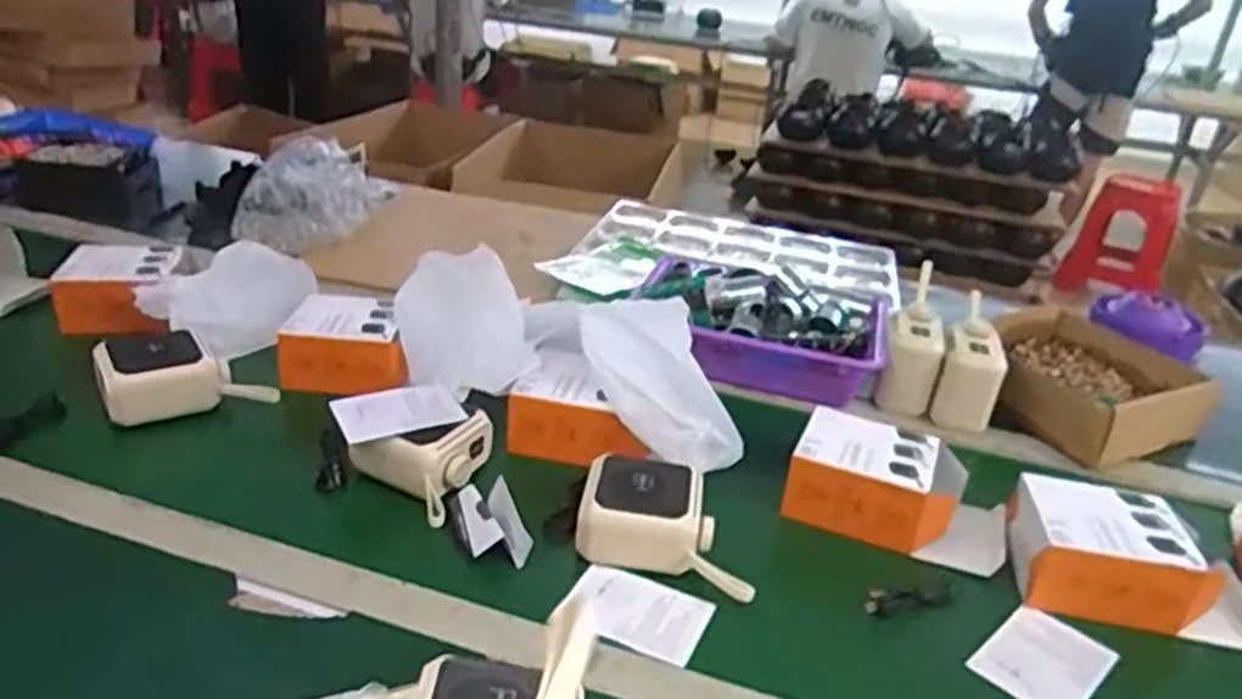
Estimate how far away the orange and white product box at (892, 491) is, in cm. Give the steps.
Opposite edges: (790, 458), (1005, 526)
Real size ≈ 19.3 cm
Size in the image = √((1005 − 790)² + (526 − 458)²) = 225 px
Focal length ≈ 860 px
Depth = focal length × real size ÷ size in the image = 860 × 19.3 ÷ 225 = 73.8 cm
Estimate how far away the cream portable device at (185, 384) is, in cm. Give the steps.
Opposite edges: (108, 417), (277, 389)
Real size ≈ 16.1 cm
Size in the image = √((277 − 108)² + (417 − 389)²) = 171 px
Depth = focal length × real size ÷ size in the image = 860 × 16.1 ÷ 171 = 81.0 cm
